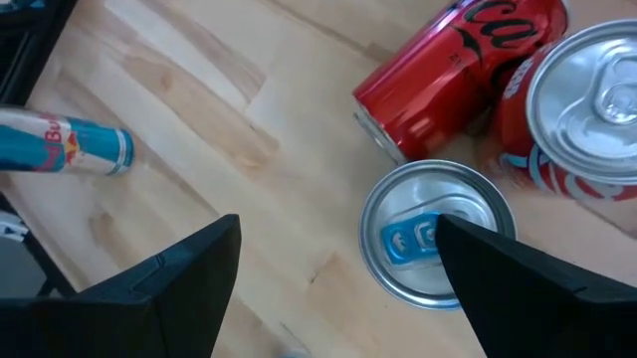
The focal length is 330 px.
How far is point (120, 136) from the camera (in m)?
0.33
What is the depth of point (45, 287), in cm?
38.0
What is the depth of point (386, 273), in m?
0.12
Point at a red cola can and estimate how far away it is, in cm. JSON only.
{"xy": [560, 144], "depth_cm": 11.0}
